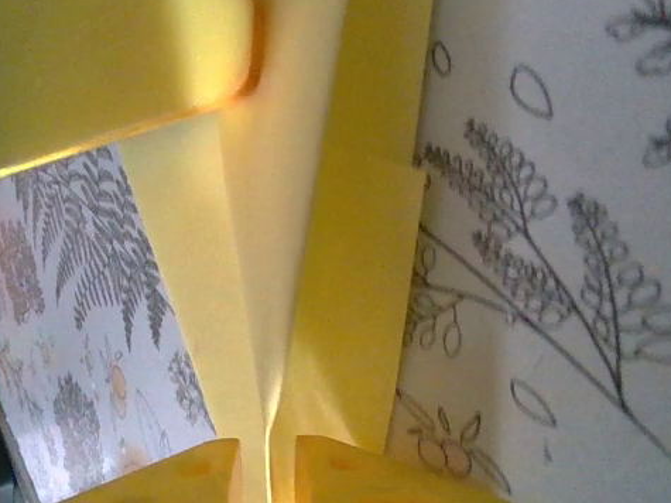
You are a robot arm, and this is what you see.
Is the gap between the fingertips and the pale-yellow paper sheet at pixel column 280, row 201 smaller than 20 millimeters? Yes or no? No.
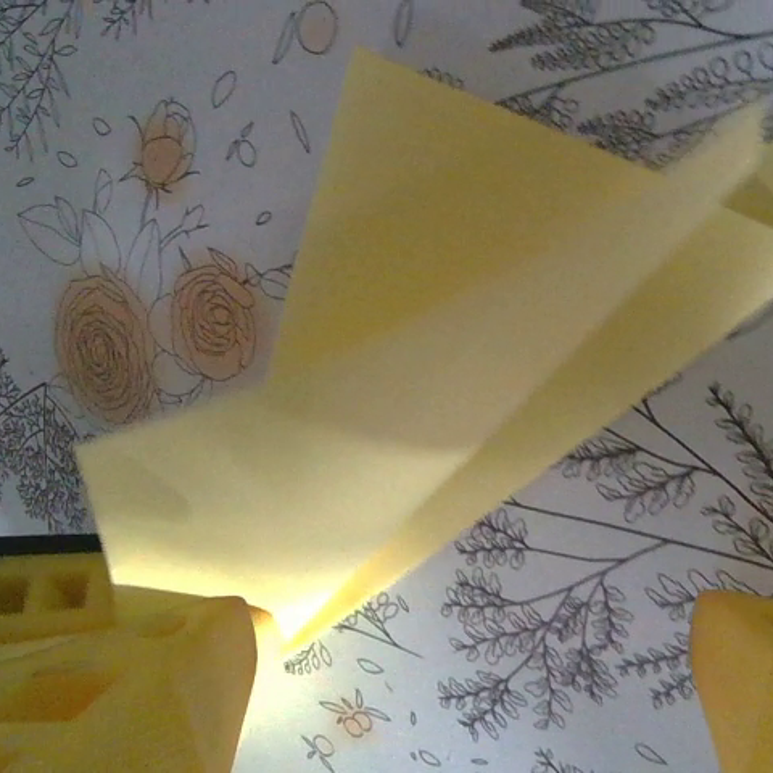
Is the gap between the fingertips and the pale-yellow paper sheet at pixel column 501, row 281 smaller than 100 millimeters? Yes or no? Yes.
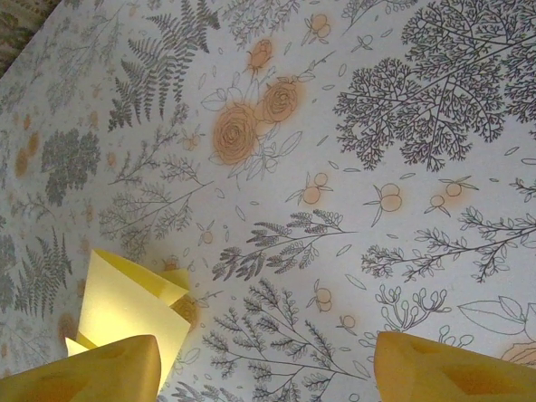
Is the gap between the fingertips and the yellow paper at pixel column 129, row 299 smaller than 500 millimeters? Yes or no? Yes.
